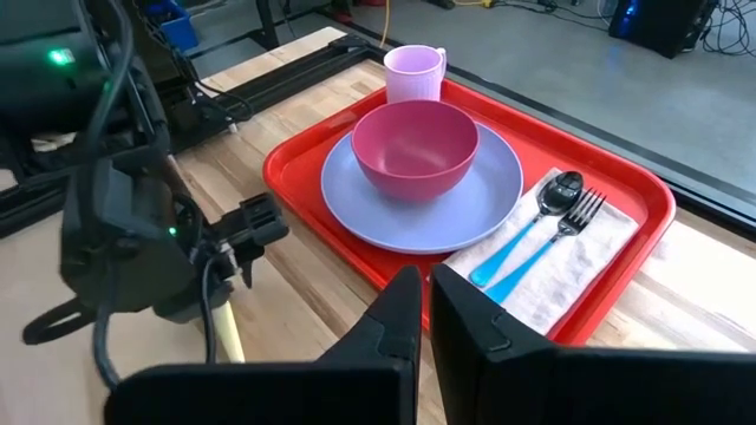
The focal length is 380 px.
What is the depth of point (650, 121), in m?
2.01
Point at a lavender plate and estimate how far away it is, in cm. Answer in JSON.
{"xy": [440, 226], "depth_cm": 45.9}
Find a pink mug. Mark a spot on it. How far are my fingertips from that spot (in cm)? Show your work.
Where the fingertips would meet: pixel (420, 279), depth ≈ 10.9 cm
Pink mug: pixel (414, 63), depth ≈ 57.8 cm
Forward = object depth - fingertip depth = 57.8 - 10.9 = 46.9 cm
Right of the fingertips ≈ 3.5 cm
Down from the fingertips ≈ -24.7 cm
Straight-line distance = √(forward² + right² + down²) = √(46.9² + 3.5² + (-24.7)²) = 53.1 cm
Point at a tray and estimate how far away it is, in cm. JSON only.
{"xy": [547, 148], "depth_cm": 55.1}
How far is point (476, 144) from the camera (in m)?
0.43
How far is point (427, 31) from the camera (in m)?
2.90
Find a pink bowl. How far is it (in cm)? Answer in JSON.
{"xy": [416, 135], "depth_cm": 50.4}
